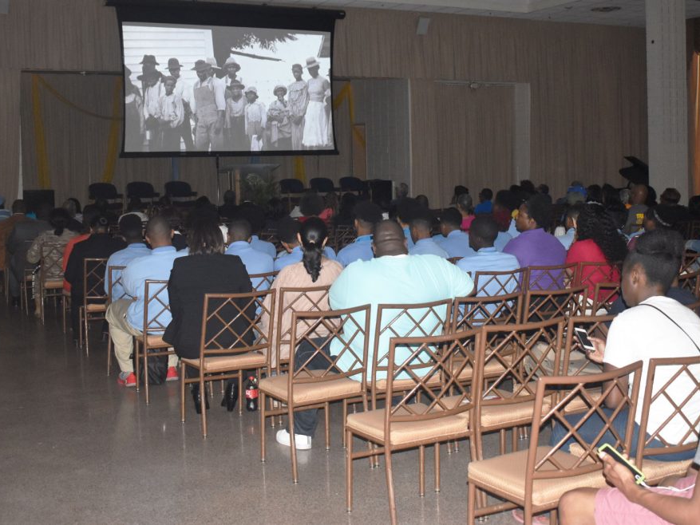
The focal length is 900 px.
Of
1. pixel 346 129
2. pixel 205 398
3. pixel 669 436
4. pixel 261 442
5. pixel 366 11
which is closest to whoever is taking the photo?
pixel 669 436

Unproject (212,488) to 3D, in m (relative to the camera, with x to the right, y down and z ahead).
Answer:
(-0.59, 0.97, 3.85)

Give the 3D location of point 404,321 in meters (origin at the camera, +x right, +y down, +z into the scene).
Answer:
(0.24, 0.26, 3.91)

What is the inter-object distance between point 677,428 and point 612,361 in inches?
13.0

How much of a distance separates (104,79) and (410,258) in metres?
14.8

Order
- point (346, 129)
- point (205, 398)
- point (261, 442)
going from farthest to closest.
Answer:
point (346, 129)
point (205, 398)
point (261, 442)

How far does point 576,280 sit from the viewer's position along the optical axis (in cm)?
515

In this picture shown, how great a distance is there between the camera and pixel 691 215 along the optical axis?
29.7 ft

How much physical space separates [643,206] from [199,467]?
6.35 metres

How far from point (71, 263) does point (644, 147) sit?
13876mm

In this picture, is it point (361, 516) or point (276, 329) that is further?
point (276, 329)

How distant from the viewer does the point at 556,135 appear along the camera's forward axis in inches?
672

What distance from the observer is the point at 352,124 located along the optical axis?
18.8 m

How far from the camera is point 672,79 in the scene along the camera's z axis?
1281 cm

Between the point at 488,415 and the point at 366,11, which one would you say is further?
the point at 366,11

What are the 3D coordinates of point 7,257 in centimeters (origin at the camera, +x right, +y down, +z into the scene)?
(-363, -5, 967)

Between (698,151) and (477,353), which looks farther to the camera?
(698,151)

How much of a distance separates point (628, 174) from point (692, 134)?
2649 millimetres

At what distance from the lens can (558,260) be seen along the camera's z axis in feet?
19.1

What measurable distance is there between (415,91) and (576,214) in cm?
988

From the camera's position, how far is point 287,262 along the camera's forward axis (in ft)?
18.3

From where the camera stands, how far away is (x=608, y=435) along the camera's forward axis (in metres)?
2.95

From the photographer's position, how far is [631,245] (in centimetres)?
642
